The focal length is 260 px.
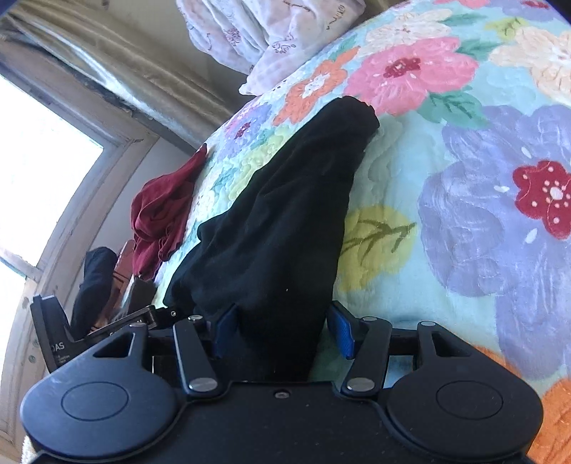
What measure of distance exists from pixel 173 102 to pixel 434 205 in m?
1.093

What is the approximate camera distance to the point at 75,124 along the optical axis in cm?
86.2

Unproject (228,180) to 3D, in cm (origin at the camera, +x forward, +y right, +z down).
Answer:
(40.1, -8.1, -10.8)

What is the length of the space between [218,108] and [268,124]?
80.0 centimetres

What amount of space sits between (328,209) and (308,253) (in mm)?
30

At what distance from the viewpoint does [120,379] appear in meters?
0.053

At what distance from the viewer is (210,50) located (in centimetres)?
70.3

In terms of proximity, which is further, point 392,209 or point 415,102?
point 415,102

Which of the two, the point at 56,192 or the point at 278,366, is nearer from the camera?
the point at 278,366

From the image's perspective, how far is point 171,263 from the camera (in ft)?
1.401

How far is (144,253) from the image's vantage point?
20.57 inches

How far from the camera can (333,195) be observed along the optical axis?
0.536 feet

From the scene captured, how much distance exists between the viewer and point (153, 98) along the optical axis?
0.858m

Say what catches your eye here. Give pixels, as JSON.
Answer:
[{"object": "window", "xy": [36, 171]}]

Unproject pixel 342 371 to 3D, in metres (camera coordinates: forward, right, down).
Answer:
(0.124, 0.031, 0.062)

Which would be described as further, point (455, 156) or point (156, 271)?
point (156, 271)

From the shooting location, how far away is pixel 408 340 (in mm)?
81

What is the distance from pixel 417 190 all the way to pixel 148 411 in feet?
0.537
